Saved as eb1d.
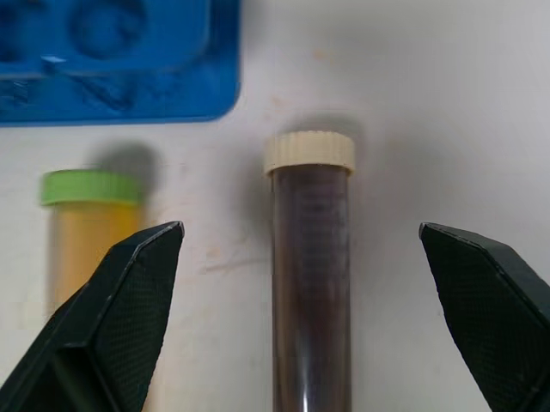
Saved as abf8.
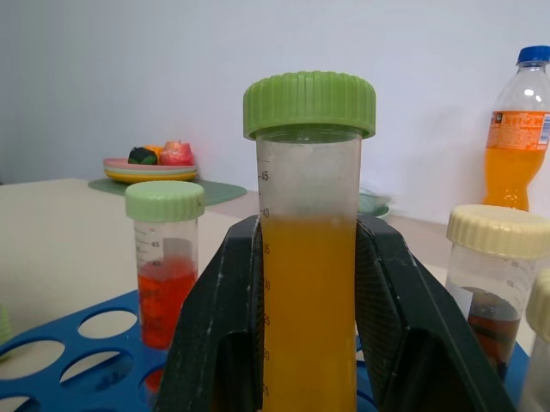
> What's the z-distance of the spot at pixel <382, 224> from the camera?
Approximately 9 cm
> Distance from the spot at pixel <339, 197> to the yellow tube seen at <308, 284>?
Approximately 2 cm
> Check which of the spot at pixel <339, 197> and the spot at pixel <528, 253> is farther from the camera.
The spot at pixel <528, 253>
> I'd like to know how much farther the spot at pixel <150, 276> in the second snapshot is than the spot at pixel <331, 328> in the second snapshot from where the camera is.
Approximately 6 cm
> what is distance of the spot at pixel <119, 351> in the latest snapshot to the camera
Approximately 16 cm
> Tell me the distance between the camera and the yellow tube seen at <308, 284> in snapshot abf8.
Approximately 8 cm
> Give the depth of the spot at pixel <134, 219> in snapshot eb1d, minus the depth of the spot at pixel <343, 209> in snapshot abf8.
5 cm
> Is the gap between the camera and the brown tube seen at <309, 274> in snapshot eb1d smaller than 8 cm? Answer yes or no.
No
